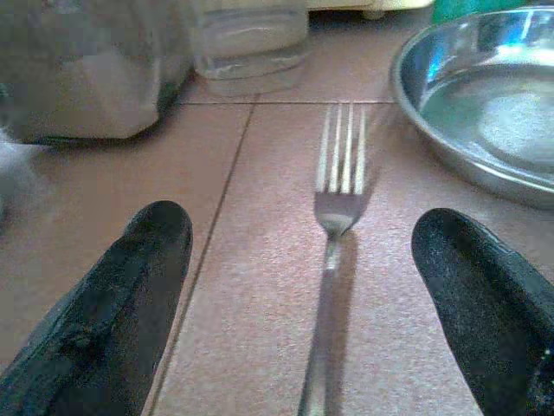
Q1. In three-dimensional space, how far apart are the metal fork at column 333, row 251 and the spot at pixel column 420, row 35?
A1. About 13.9 centimeters, straight-line.

Q2. Answer this for the image: the spot at pixel column 384, row 36 closer to the camera than the spot at pixel column 23, row 207?
A2. No.

Q3. Pick the farther one: the spot at pixel column 420, row 35 or the metal fork at column 333, row 251.
A3. The spot at pixel column 420, row 35 is farther.

Q4. How far are the spot at pixel column 384, row 36 and the spot at pixel column 432, row 263 from each other?
A4. It comes to 22.2 centimeters.

